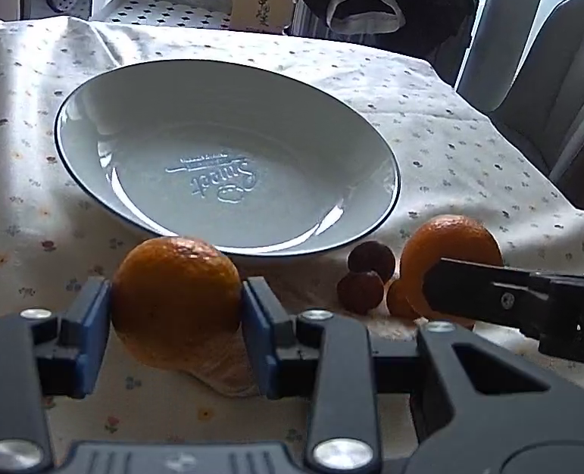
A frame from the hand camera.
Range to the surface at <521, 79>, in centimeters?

Approximately 125.7cm.

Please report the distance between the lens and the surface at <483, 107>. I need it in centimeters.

Approximately 138.8cm.

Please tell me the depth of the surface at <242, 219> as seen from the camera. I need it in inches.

Approximately 12.7in.

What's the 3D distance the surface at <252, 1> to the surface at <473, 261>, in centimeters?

Approximately 242.7cm.

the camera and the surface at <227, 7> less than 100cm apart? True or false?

False.

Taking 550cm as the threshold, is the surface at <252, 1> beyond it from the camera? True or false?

False.

